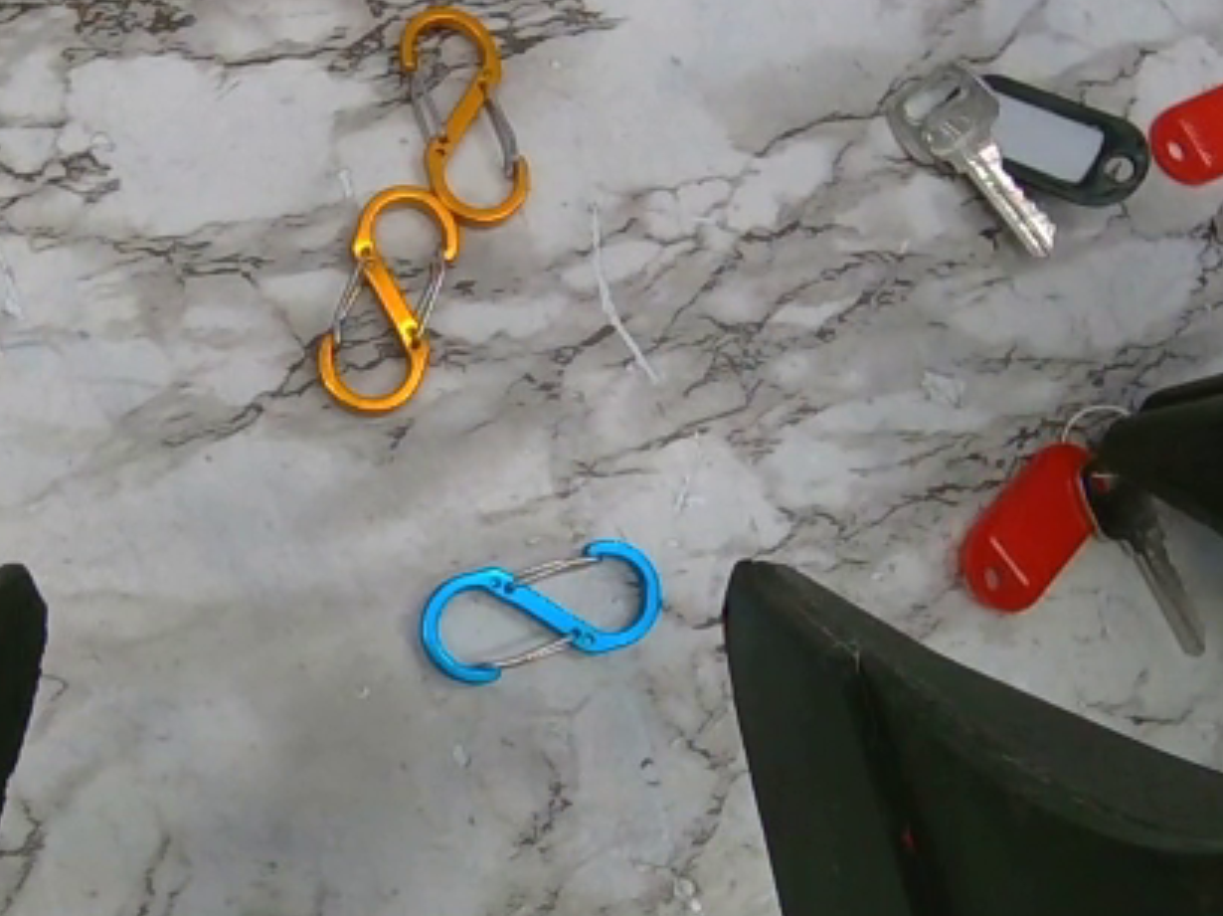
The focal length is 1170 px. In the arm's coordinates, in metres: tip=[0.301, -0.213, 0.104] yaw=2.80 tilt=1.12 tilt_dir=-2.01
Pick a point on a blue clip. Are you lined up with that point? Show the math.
Blue clip: pixel (580, 637)
Going straight down, the gripper lands at: (315, 640)
Error right in the picture ≈ 0.054 m
Error up in the picture ≈ 0.001 m
Picture right, in the arm's axes = (cos(yaw), sin(yaw)) = (cos(2.80), sin(2.80)) = (-0.942, 0.335)
Picture up, in the arm's axes = (-sin(yaw), cos(yaw)) = (-0.335, -0.942)
Move = error right × picture right + error up × picture up = 0.054 × (-0.942, 0.335) + 0.001 × (-0.335, -0.942) = (-0.051, 0.017) m
Target = tip + move = (0.301, -0.213) + (-0.051, 0.017) = (0.250, -0.196) m
Length of the move = √((-0.051)² + 0.017²) = 0.054 m
Lined up (within 0.02 m)? 0.054 ≥ 0.02, so no
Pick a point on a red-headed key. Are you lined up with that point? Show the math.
Red-headed key: pixel (1036, 520)
Going straight down, the gripper lands at: (315, 640)
Error right in the picture ≈ 0.164 m
Error up in the picture ≈ 0.028 m
Picture right, in the arm's axes = (cos(yaw), sin(yaw)) = (cos(2.80), sin(2.80)) = (-0.942, 0.335)
Picture up, in the arm's axes = (-sin(yaw), cos(yaw)) = (-0.335, -0.942)
Move = error right × picture right + error up × picture up = 0.164 × (-0.942, 0.335) + 0.028 × (-0.335, -0.942) = (-0.164, 0.029) m
Target = tip + move = (0.301, -0.213) + (-0.164, 0.029) = (0.137, -0.184) m
Length of the move = √((-0.164)² + 0.029²) = 0.167 m
Lined up (within 0.02 m)? 0.167 ≥ 0.02, so no
